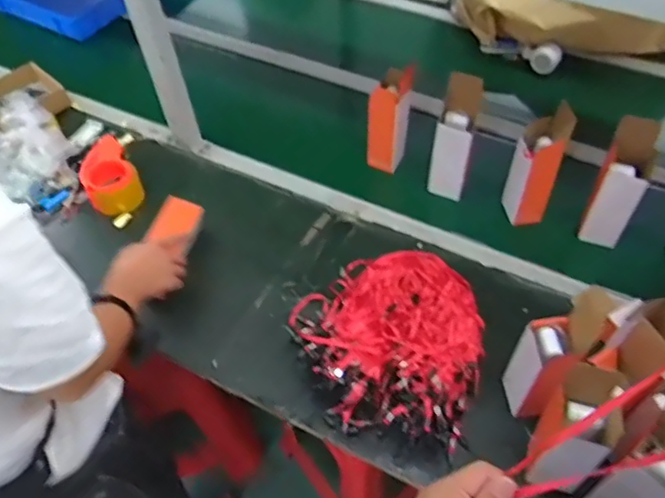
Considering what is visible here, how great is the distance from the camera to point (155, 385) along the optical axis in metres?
1.324

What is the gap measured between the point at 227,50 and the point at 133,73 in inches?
12.62

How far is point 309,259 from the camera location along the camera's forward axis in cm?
111.3

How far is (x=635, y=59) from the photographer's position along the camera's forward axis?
4.422ft

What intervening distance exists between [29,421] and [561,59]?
126.6 centimetres

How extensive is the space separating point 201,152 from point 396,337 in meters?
0.631

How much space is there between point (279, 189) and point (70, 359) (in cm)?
64.9

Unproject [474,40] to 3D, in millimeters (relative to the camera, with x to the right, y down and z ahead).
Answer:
(377, -555, 1569)

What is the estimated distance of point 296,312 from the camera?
1.026 meters

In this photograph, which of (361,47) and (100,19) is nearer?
(100,19)

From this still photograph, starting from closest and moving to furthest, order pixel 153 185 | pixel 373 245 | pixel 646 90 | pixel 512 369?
pixel 512 369, pixel 373 245, pixel 153 185, pixel 646 90

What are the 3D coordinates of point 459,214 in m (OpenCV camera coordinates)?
(0.302, -0.081, 1.409)

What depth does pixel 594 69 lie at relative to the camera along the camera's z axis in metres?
1.422

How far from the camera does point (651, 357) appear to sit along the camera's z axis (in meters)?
0.688

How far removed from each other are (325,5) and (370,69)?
21.9cm

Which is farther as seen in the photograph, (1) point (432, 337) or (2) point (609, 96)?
(2) point (609, 96)

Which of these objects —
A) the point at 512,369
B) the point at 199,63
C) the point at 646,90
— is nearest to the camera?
the point at 512,369

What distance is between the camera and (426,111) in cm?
133.8

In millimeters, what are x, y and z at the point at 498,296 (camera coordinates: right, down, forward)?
(284, 82, 1005)

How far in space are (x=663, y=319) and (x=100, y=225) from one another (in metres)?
1.008

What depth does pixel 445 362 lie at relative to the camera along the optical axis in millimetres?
915

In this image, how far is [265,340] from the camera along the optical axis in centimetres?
100.0

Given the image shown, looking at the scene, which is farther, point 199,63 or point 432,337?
point 199,63
